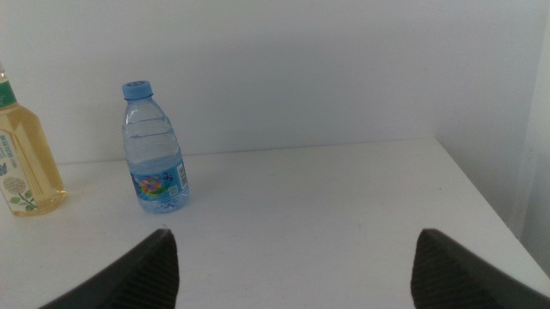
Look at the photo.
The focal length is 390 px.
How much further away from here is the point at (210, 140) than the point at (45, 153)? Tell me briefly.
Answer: 127 mm, approximately.
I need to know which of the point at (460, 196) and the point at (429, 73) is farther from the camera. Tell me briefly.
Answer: The point at (429, 73) lies farther out.
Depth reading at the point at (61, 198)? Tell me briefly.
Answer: Close to 561 mm.
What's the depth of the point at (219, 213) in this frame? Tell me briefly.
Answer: 497 mm from the camera.
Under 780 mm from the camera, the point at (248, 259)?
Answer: Yes.
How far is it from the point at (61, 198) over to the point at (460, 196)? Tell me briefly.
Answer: Best guess: 539 mm.
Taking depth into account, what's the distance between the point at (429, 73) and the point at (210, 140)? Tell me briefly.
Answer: They're about 364 mm apart.
